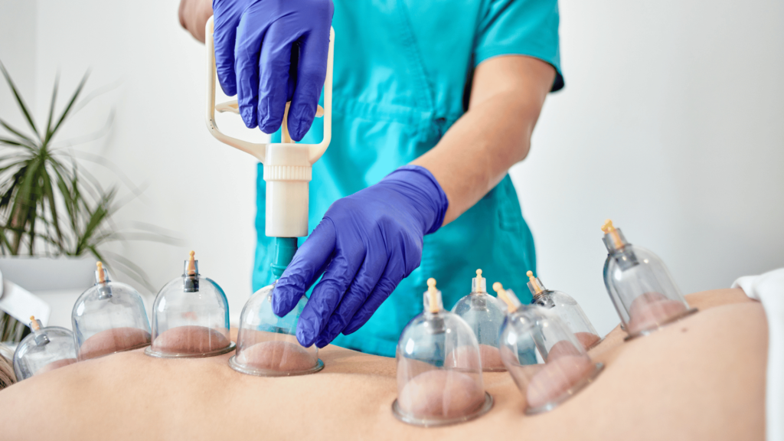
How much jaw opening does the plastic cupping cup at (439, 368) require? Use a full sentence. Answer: The width across the plastic cupping cup at (439, 368) works out to 1.8 inches.
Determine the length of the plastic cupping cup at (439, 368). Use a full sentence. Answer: The span of the plastic cupping cup at (439, 368) along its longest direction is 3.2 inches.
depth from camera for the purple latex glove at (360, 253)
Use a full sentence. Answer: From the lens, the purple latex glove at (360, 253) is about 18.6 inches away.
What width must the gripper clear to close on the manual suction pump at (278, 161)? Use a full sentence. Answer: To fit around the manual suction pump at (278, 161), the fingers should spread 3.1 inches.
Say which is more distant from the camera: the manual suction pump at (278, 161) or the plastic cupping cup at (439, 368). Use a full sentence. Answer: Of the manual suction pump at (278, 161) and the plastic cupping cup at (439, 368), the one with the larger depth is the manual suction pump.
